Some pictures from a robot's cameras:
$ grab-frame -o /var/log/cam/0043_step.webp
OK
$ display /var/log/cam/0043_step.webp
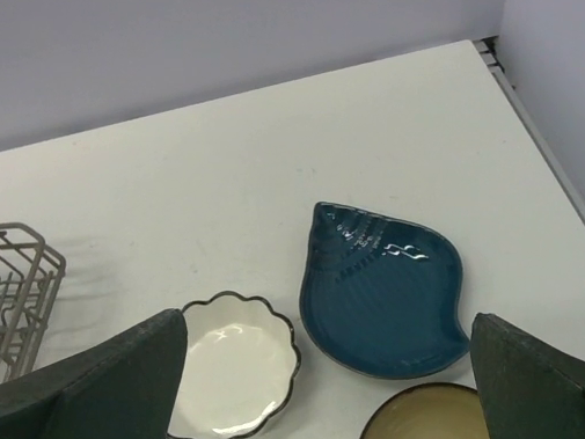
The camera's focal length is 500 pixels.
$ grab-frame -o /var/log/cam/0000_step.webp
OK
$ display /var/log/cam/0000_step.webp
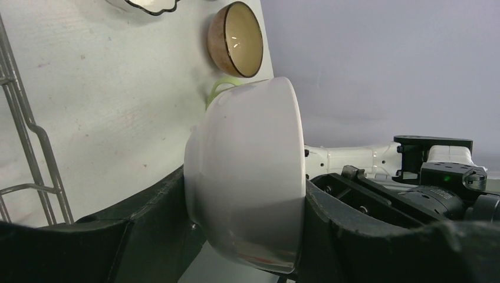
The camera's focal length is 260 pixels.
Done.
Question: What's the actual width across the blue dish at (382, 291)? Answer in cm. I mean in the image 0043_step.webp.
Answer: 14.8 centimetres

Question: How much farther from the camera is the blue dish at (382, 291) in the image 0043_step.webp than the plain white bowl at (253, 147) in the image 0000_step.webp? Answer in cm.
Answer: 38.2 centimetres

